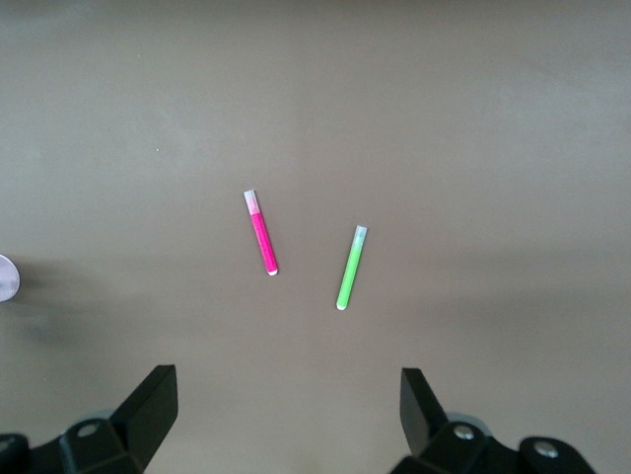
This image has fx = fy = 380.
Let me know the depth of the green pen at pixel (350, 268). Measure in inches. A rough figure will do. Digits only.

23

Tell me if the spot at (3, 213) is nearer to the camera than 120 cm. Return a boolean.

true

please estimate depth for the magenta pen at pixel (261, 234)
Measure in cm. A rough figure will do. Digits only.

57

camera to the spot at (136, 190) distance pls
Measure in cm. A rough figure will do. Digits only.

59

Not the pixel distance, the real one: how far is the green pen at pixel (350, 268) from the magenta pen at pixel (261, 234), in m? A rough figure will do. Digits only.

0.14

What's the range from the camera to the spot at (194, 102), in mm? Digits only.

560

